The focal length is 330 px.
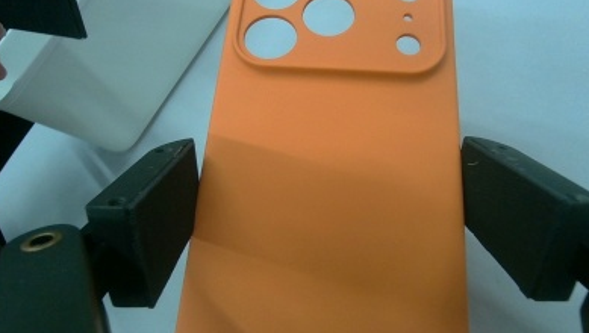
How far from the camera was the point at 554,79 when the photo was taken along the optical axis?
0.145 metres

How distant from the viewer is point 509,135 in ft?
0.479

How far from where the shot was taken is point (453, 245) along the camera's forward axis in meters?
0.079

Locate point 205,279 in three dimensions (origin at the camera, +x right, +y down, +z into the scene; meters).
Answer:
(-0.022, 0.028, 0.083)

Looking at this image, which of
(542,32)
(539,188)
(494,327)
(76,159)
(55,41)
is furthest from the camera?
(76,159)

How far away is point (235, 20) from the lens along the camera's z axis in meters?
0.098

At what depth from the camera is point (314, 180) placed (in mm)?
86

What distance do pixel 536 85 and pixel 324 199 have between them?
131 millimetres

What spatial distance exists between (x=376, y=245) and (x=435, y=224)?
0.016 metres

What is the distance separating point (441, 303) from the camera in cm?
7.7

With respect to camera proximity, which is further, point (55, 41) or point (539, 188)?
point (55, 41)

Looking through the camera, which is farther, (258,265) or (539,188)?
(258,265)

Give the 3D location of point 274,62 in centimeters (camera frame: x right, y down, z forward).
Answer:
(-0.5, -2.9, 9.3)

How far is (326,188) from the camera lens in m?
0.085

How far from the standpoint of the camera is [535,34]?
157mm

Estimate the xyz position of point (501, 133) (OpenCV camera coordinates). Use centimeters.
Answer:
(9.6, -1.5, 14.8)

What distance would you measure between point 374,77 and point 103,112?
23.9cm

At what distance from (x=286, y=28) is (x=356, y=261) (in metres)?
0.219

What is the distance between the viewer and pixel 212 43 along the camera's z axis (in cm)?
29.8

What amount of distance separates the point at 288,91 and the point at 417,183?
4.2 cm

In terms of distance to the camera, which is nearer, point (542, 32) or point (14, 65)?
point (542, 32)

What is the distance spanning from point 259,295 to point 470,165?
6.2 centimetres

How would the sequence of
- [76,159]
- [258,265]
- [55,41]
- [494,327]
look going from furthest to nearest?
[76,159], [55,41], [494,327], [258,265]
